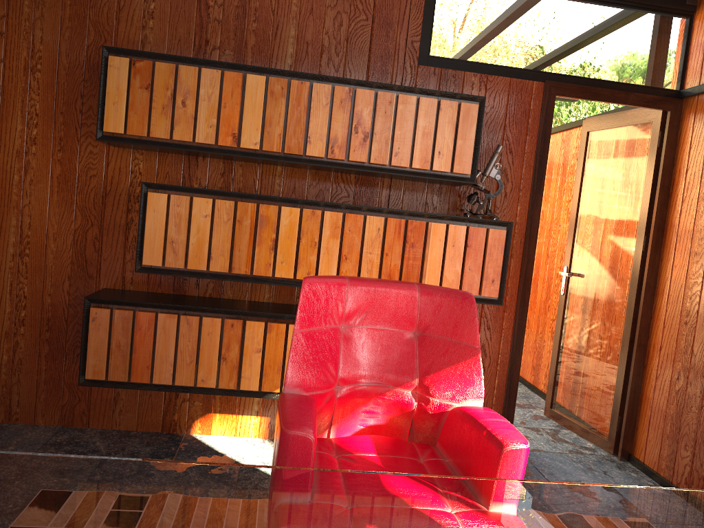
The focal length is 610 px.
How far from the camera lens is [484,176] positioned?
2.85 metres

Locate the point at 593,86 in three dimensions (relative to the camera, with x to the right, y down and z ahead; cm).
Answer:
(123, -90, 309)

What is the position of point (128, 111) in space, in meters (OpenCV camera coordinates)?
(-0.94, -0.64, 2.57)

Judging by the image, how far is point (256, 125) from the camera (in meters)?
2.60

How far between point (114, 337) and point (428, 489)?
1.84 meters

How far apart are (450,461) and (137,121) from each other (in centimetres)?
184

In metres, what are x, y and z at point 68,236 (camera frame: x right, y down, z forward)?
(-1.33, -0.13, 2.86)

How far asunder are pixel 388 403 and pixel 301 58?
175 centimetres

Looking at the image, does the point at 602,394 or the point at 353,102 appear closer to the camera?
the point at 353,102

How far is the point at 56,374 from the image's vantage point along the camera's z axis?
291cm

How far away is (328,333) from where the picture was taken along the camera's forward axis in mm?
1897

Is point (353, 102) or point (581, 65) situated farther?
point (581, 65)

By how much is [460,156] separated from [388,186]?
0.44 metres

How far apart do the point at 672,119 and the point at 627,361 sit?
1.30 meters

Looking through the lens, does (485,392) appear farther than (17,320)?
Yes

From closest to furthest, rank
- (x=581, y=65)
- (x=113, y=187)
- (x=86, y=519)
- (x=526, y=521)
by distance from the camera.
(x=86, y=519) < (x=526, y=521) < (x=113, y=187) < (x=581, y=65)

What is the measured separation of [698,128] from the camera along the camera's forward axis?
9.85 ft

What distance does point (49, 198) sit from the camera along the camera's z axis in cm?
284

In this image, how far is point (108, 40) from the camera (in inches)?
110

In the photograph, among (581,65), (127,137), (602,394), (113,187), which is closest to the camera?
(127,137)

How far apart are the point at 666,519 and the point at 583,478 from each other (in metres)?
1.95

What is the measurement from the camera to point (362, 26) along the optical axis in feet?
9.61

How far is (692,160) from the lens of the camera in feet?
9.90
